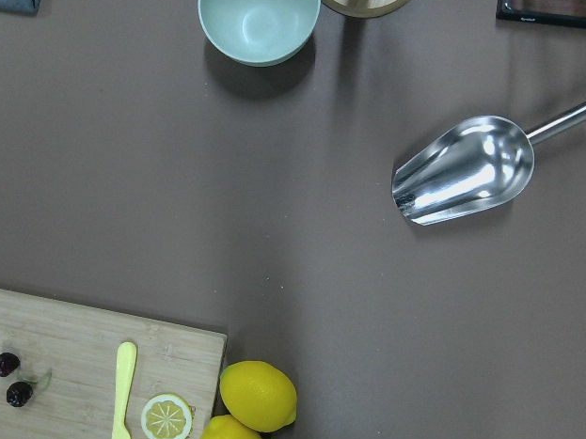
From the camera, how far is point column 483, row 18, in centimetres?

51.0 cm.

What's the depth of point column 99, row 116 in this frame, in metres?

0.538 m.

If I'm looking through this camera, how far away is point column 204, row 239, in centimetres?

52.2 cm.

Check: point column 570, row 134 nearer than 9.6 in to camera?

Nope.

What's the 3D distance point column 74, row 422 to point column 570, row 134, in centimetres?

66.5 cm.

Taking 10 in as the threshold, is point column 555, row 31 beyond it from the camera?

Yep.

